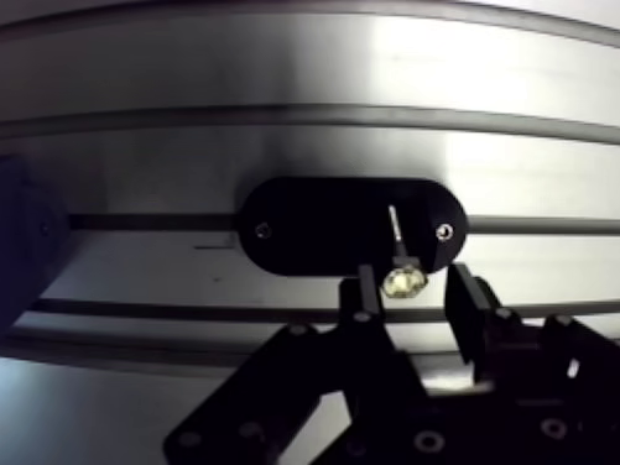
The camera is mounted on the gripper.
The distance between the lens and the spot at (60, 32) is 19 centimetres.
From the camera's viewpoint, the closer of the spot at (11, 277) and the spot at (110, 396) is the spot at (11, 277).
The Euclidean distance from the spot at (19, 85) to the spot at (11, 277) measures 9 centimetres.
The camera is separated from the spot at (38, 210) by 21 centimetres.
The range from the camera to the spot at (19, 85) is 19 centimetres.
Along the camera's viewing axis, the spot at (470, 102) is 20 centimetres out.
